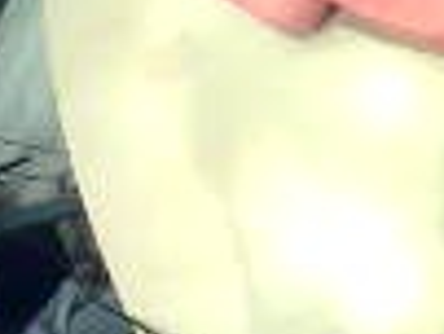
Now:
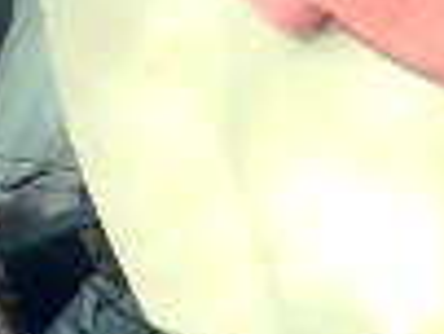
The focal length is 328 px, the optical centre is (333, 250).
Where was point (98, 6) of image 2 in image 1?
out of view
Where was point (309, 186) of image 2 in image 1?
[293, 183]
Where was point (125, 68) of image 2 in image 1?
[118, 58]
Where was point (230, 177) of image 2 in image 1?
[216, 171]
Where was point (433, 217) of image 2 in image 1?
[410, 217]
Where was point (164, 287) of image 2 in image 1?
[142, 280]
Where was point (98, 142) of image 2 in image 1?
[85, 131]
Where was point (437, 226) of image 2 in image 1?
[414, 226]
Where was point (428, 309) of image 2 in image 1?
[403, 306]
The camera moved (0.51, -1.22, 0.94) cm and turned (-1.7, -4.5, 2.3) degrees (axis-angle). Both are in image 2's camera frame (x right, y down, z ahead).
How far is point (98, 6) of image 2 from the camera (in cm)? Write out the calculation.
In image 1: out of view, so can't triangulate
Estimated depth ~ 28.9 cm
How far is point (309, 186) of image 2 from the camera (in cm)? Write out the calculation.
In image 1: (293, 183)
Lens distortion: small
Corrected for the turn = (293, 183) rotated by (1.7, 4.5, -2.3) degrees = (316, 174)
Parallax in y = 174 - 186 = -12 px
Pixels from centre = 174 - 250 = -76 px
Depth = (focal length * move down - pixels from centre * move ahead) / parallax = (328 * (-1.22) - (-76) * 0.94) / (-12) = (-400.16 - (-71.44)) / (-12) = -328.72 / (-12) = 27.4 cm
